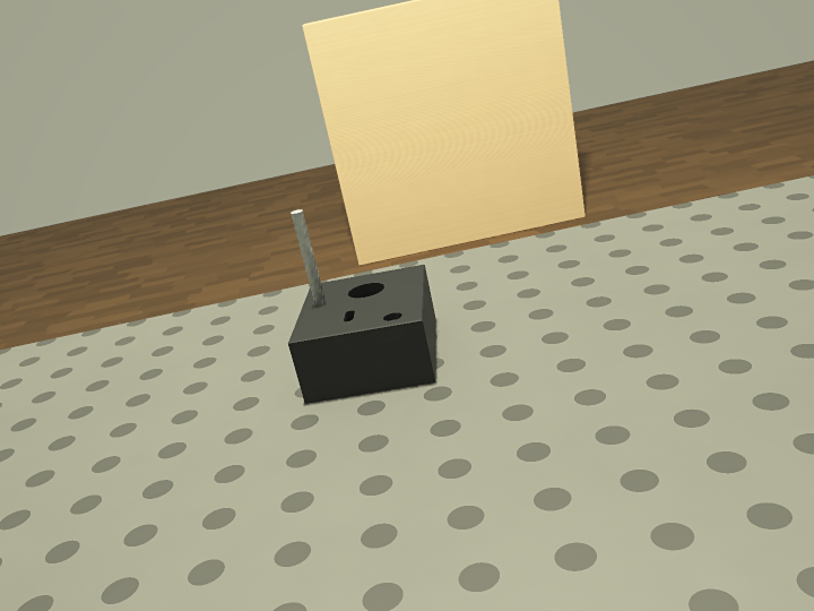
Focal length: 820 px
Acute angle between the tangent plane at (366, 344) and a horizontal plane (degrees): 90 deg
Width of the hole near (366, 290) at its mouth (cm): 2.1cm
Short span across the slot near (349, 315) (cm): 0.5cm
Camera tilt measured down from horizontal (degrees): 22 deg
